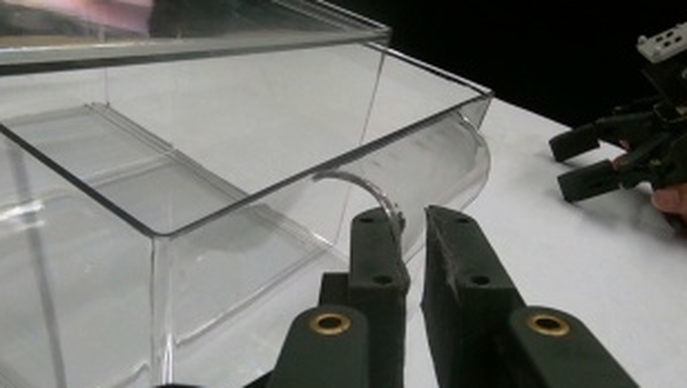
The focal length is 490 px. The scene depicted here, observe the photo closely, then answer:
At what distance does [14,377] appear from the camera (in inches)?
6.11

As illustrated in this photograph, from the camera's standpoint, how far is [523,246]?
0.988ft

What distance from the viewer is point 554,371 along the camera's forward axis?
0.06 meters

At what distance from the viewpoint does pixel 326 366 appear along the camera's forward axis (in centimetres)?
6.0

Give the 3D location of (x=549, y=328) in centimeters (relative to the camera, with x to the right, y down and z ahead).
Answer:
(3.0, 1.9, 6.8)

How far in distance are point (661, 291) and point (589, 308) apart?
7.1 centimetres

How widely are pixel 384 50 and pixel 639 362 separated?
0.20 meters

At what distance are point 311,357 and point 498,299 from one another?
31mm

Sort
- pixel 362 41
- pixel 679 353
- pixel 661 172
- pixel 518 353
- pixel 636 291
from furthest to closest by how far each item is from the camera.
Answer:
pixel 661 172, pixel 636 291, pixel 679 353, pixel 362 41, pixel 518 353

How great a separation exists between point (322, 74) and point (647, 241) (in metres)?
0.29

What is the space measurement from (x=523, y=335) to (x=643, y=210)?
40.2 centimetres

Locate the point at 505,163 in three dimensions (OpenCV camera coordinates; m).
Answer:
(0.139, -0.026, 0.411)

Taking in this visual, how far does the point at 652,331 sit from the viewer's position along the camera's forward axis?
10.02 inches

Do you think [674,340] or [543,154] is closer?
[674,340]

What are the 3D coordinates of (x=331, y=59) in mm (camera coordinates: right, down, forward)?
(-5, -53, 194)

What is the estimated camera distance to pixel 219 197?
10.52 inches

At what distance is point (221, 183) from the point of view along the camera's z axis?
27.6 centimetres

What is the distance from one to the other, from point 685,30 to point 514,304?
375 millimetres

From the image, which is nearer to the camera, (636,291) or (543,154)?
(636,291)

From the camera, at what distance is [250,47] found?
13.5cm

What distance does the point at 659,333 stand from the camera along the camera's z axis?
0.836 ft

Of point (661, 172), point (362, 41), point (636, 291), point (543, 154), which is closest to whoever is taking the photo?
point (362, 41)

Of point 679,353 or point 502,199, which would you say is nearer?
point 679,353
